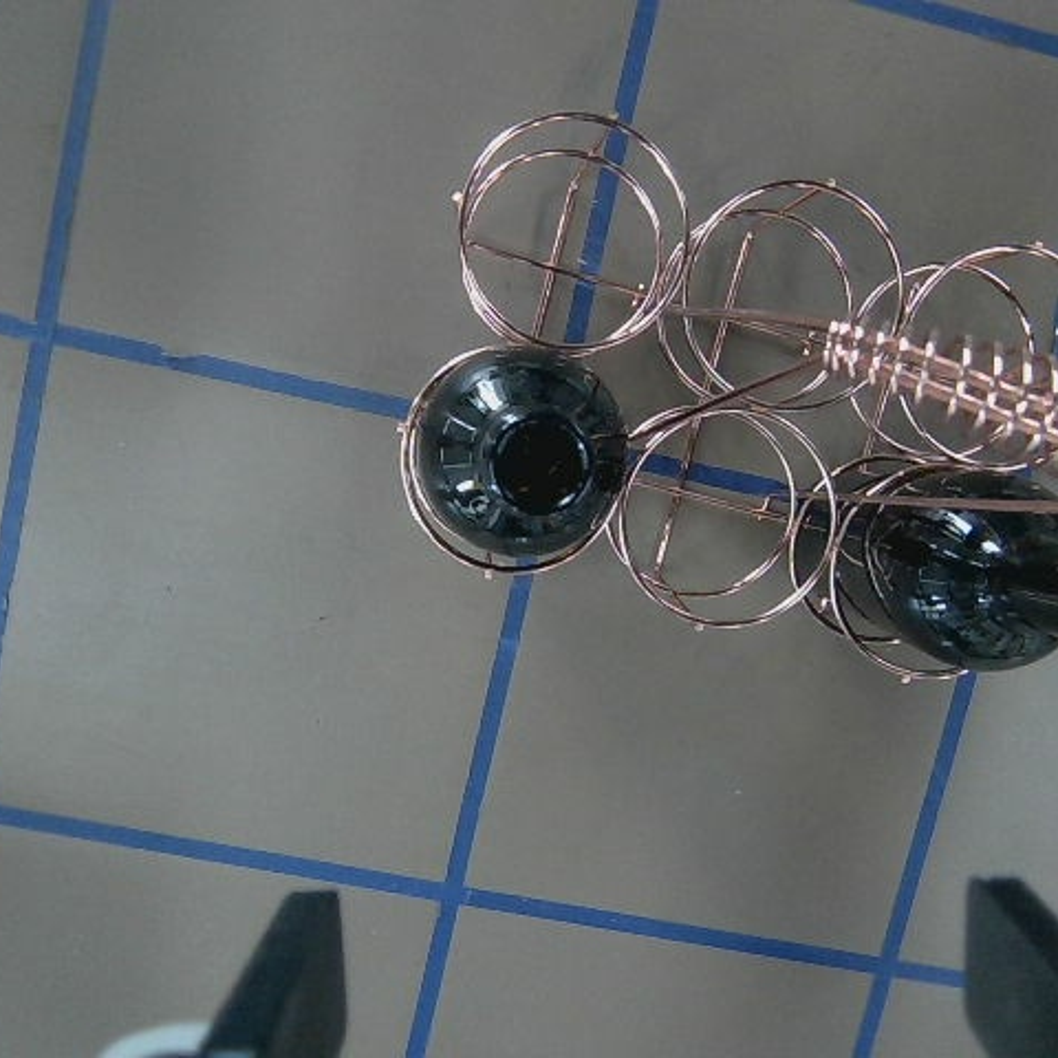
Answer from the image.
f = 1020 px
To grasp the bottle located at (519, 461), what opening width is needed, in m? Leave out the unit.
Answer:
0.070
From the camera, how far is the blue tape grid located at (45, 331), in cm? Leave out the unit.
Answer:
47.6
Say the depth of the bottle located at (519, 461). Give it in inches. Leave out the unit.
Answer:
9.7
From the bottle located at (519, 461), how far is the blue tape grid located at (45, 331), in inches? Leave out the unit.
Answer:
13.3
